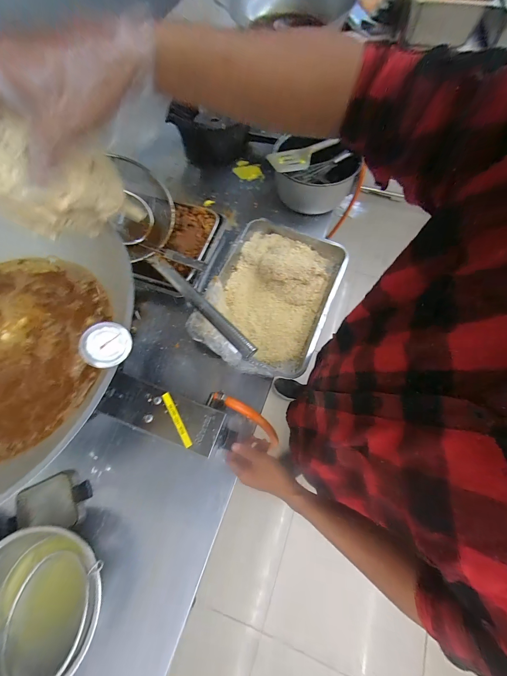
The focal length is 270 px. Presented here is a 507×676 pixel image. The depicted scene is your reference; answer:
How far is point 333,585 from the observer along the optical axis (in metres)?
1.285

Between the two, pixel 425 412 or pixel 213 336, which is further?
pixel 213 336

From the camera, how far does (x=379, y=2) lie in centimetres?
105.5

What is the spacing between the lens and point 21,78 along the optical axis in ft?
0.568

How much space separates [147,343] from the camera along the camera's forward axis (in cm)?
66.9

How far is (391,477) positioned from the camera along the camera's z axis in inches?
9.96

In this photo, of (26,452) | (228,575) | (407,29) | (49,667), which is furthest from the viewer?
(228,575)

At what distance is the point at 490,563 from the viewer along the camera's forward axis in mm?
182

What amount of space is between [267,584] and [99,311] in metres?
1.427

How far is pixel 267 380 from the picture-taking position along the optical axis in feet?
2.189

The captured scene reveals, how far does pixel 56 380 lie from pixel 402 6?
1.886 meters

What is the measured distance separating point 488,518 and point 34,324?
60.6 cm

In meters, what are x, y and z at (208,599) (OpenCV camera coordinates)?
(-0.192, 1.092, 1.187)

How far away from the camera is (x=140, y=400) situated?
54.1 cm

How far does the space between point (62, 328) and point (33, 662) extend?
511mm

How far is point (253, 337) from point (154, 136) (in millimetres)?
759

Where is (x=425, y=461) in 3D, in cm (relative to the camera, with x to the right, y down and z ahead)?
(13.3, 9.5, 21.6)

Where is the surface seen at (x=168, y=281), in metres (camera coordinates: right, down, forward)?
(-0.208, -0.140, 0.664)

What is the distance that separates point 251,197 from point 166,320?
1.517 feet

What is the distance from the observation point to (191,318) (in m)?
0.634

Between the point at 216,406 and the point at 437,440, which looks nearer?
the point at 437,440

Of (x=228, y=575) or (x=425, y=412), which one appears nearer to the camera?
(x=425, y=412)

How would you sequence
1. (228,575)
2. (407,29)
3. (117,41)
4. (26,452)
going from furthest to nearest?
1. (228,575)
2. (407,29)
3. (26,452)
4. (117,41)
